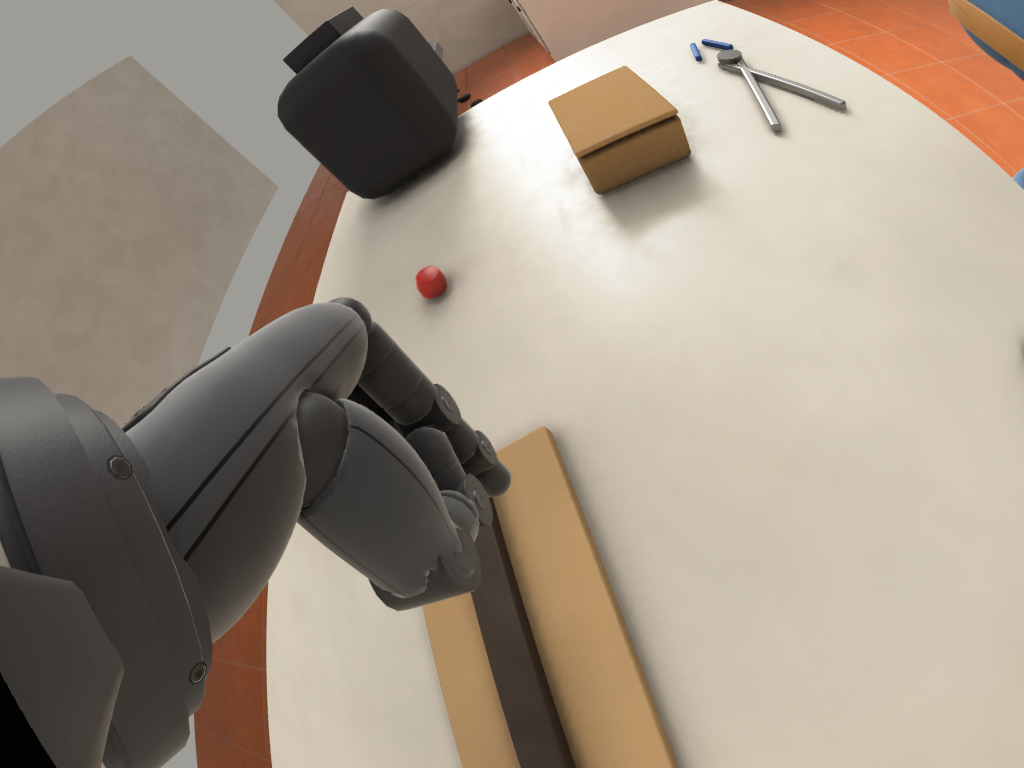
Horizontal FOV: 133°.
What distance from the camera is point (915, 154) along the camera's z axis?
0.196 meters

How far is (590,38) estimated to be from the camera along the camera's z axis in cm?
219.1

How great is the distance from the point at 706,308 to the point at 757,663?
7.70 inches

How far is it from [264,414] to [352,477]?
2.2cm

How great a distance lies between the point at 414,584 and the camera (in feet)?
0.312

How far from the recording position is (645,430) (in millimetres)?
231

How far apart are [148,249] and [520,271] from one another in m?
4.558

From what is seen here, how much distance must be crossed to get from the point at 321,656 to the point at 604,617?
22.7 cm

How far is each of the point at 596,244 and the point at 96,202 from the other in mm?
4760

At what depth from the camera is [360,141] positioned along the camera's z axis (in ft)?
1.521

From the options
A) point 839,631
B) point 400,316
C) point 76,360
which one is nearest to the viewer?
point 839,631

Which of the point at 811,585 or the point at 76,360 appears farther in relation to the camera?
the point at 76,360

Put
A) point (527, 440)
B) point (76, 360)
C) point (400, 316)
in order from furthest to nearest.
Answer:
1. point (76, 360)
2. point (400, 316)
3. point (527, 440)

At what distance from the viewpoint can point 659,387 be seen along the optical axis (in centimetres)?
23.8

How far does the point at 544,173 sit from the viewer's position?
0.395 metres

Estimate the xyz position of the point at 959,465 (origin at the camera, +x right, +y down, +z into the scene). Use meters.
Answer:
(0.213, 0.039, 0.129)

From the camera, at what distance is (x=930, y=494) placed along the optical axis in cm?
13.4

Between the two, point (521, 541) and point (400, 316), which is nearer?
point (521, 541)

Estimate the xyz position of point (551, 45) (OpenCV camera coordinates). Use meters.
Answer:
(0.253, -2.164, 2.228)

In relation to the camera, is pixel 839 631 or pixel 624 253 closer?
pixel 839 631

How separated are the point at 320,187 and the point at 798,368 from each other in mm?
4395

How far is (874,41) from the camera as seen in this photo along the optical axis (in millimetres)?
1134

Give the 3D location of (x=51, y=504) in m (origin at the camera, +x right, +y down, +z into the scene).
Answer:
(-0.048, 0.013, 0.027)
